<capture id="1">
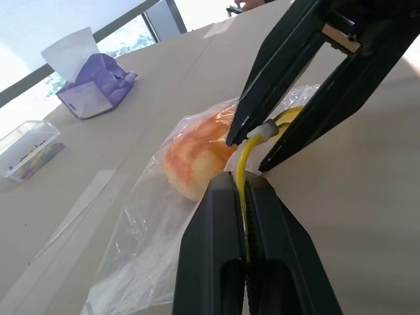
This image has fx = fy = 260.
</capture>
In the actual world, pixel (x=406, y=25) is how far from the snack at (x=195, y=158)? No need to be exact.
The vector from pixel (x=406, y=25) to the snack at (x=195, y=158) has a length of 14 cm.

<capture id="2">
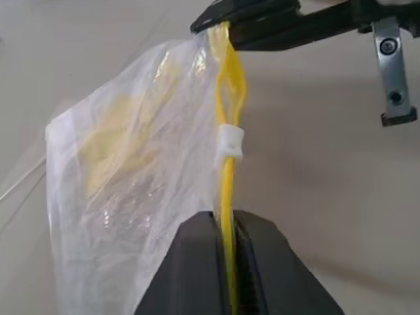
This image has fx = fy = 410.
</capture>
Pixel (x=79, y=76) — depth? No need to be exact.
Pixel (x=79, y=76) appears at a camera distance of 32 cm.

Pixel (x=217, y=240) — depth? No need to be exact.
The distance from the camera to pixel (x=217, y=240) is 8 cm.

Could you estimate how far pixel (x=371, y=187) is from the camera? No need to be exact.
Pixel (x=371, y=187) has a depth from the camera of 19 cm.

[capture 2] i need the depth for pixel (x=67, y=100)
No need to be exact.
Relative to the camera, pixel (x=67, y=100) sits at a depth of 31 cm.

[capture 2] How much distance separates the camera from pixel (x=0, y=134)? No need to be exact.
The depth of pixel (x=0, y=134) is 30 cm.

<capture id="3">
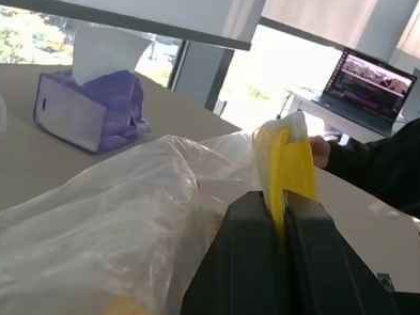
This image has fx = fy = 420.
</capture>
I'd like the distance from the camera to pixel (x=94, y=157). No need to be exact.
The distance between the lens and pixel (x=94, y=157) is 47 cm.

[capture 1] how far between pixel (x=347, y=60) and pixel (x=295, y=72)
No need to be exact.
Taking depth into account, pixel (x=347, y=60) and pixel (x=295, y=72) are 2 cm apart.

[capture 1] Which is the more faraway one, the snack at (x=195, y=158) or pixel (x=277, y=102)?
Depth comparison of the snack at (x=195, y=158) and pixel (x=277, y=102): the farther is the snack at (x=195, y=158).

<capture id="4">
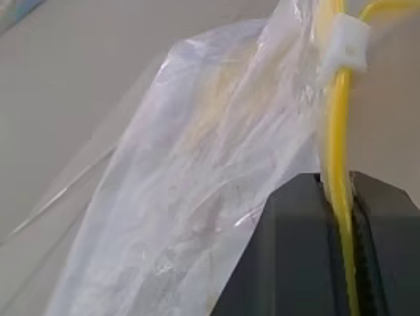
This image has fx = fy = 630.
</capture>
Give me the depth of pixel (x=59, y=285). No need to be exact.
The range from the camera to pixel (x=59, y=285) is 23 cm.

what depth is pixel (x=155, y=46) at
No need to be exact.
The picture puts pixel (x=155, y=46) at a depth of 32 cm.

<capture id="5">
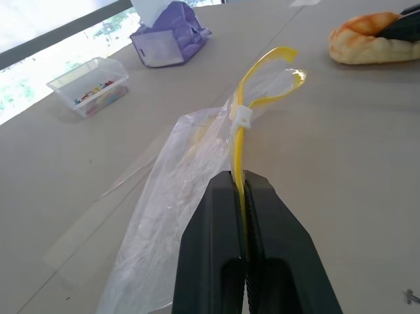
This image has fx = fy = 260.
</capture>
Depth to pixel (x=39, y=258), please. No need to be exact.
Measured from the camera, pixel (x=39, y=258) is 21 cm away.

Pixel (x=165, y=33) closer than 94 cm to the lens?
yes

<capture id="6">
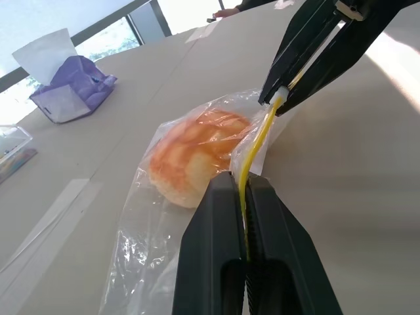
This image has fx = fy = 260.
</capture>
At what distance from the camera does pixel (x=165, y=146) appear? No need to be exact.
The camera sees pixel (x=165, y=146) at a depth of 19 cm.

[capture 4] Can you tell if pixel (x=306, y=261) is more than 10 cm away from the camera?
no

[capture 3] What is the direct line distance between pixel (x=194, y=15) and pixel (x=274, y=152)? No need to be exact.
The Euclidean distance from pixel (x=194, y=15) to pixel (x=274, y=152) measures 110 cm.

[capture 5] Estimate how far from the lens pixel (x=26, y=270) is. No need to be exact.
From the lens, pixel (x=26, y=270) is about 21 cm away.

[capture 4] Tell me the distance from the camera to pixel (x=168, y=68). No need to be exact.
The depth of pixel (x=168, y=68) is 30 cm.

